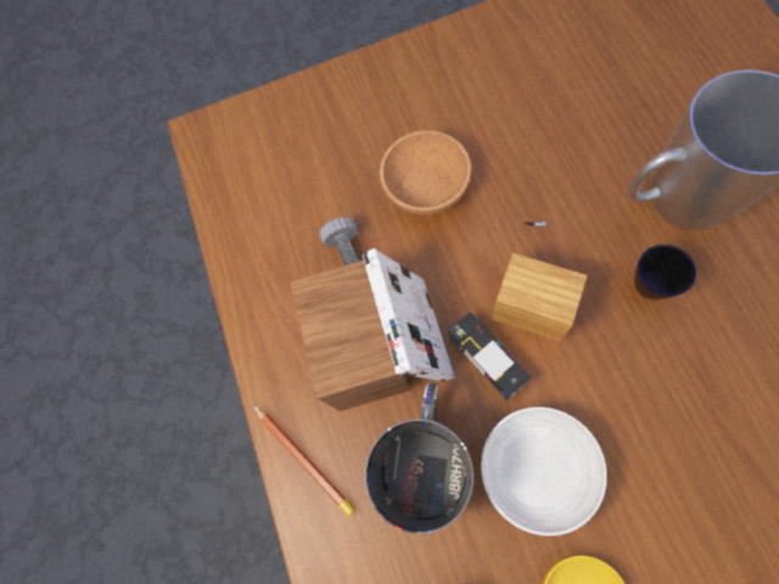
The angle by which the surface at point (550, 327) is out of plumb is 0°.
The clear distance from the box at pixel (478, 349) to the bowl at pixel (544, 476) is 1.6 cm.
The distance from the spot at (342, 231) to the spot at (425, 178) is 11.4 cm.
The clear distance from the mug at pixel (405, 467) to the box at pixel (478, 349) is 4.8 cm.
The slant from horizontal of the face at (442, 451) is 0°.
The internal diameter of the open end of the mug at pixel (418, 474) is 8.0 cm.
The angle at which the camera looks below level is 71°.
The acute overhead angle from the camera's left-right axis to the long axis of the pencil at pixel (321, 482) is 44°.
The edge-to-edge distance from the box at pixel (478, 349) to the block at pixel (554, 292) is 1.6 cm.
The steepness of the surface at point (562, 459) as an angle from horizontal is 2°.
